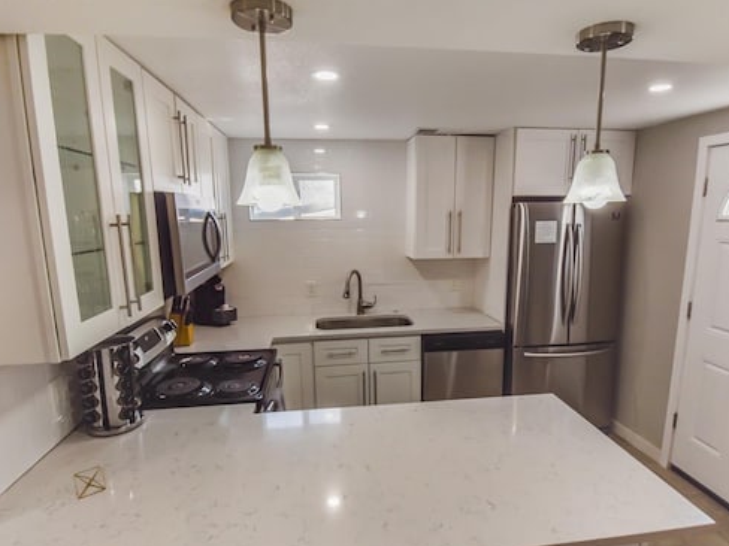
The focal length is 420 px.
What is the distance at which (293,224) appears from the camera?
3.32m

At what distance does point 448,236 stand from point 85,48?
95.3 inches

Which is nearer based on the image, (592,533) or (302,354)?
(592,533)

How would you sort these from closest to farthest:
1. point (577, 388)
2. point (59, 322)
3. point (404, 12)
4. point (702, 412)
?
point (404, 12) < point (59, 322) < point (702, 412) < point (577, 388)

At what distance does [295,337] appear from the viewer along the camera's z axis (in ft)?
9.21

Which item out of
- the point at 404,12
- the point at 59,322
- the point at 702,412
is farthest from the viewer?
the point at 702,412

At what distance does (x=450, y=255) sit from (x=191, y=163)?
1.89m

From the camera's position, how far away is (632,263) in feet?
9.53

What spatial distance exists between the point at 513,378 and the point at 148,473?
7.85 feet

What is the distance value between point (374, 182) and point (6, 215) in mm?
2586

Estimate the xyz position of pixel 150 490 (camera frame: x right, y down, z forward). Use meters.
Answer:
(-0.59, 0.61, 1.17)

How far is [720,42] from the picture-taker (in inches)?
39.7

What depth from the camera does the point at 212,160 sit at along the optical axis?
8.81 feet

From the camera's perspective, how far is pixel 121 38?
140 cm

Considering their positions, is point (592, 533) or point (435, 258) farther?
point (435, 258)

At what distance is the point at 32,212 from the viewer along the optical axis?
3.37 feet

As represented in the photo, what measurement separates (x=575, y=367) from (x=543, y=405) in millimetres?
1550

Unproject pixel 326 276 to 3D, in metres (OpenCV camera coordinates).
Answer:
(-0.30, 0.04, 3.40)

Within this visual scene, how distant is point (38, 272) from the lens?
1044 millimetres

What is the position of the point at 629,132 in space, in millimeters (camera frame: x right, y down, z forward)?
(1842, -973, 2862)

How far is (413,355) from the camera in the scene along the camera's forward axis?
2.91 metres

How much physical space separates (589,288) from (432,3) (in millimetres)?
2539

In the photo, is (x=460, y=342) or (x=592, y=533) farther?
(x=460, y=342)
